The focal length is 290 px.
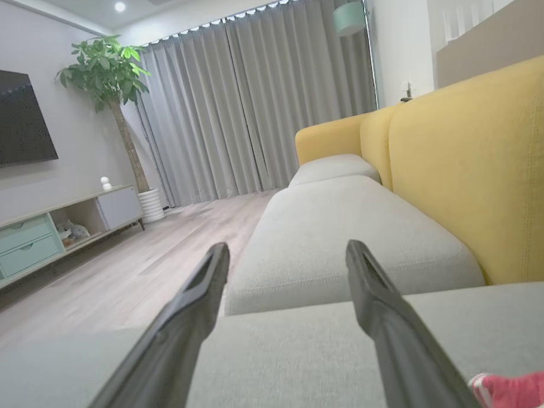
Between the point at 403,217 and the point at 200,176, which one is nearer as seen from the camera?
the point at 403,217

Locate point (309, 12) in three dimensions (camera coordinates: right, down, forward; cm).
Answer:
(41.5, -213.4, 334.6)

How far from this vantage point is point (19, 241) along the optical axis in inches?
74.11

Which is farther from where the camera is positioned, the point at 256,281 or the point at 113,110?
the point at 113,110

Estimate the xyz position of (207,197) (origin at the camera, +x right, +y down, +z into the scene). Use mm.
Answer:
(-882, -79, 4055)

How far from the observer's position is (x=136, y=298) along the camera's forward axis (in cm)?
148.0

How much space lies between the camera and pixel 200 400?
29.1cm

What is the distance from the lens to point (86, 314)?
1434mm

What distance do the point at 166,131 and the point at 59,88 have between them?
4.229ft

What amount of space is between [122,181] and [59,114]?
860 mm

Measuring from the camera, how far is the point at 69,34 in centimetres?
303.0

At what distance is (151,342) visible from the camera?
0.066 metres

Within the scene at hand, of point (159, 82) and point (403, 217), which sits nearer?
point (403, 217)

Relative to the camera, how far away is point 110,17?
131.65 inches

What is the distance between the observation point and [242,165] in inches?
152.98

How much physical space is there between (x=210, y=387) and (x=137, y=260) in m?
2.045

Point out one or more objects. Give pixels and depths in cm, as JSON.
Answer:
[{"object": "TV cabinet", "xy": [18, 240], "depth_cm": 187.7}]

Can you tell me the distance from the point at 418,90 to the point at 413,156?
106.9 cm
